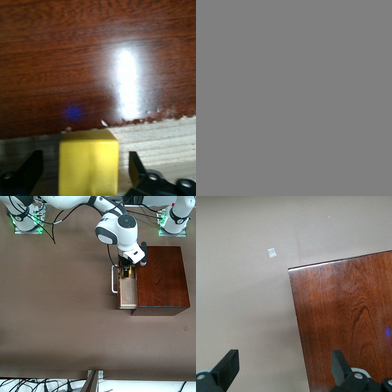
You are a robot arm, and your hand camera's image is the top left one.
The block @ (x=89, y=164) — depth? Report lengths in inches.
about 5.1 inches
